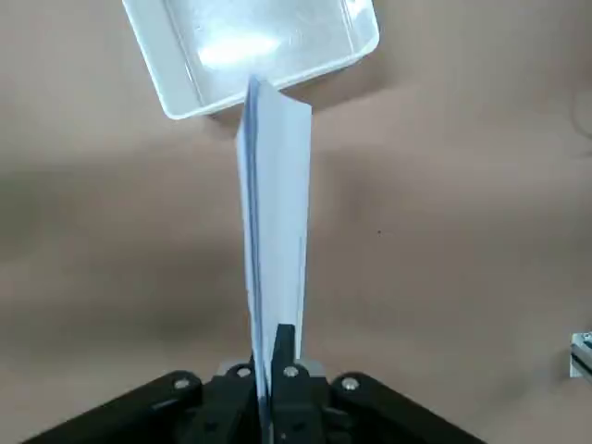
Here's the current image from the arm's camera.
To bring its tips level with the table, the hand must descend 36.2 centimetres.
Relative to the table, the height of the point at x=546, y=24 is 0.0 centimetres.
